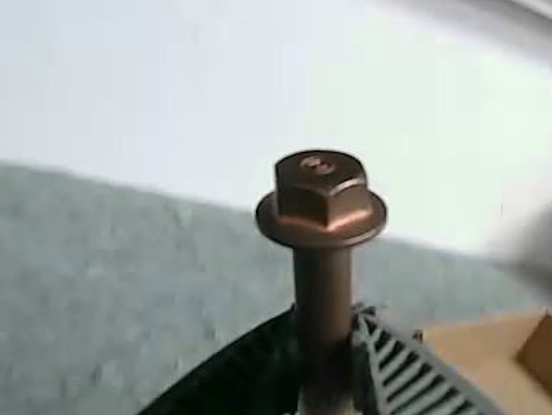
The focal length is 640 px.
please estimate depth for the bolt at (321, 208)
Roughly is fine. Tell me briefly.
The bolt at (321, 208) sits 0.11 m from the camera.
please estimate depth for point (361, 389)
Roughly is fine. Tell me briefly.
Point (361, 389) sits 0.11 m from the camera.
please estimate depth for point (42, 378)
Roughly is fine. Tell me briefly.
Point (42, 378) sits 0.33 m from the camera.
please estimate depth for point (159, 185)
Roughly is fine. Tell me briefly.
Point (159, 185) sits 0.52 m from the camera.
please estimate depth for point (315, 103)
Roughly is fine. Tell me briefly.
Point (315, 103) sits 0.51 m from the camera.
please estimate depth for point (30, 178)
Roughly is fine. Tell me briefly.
Point (30, 178) sits 0.47 m from the camera.
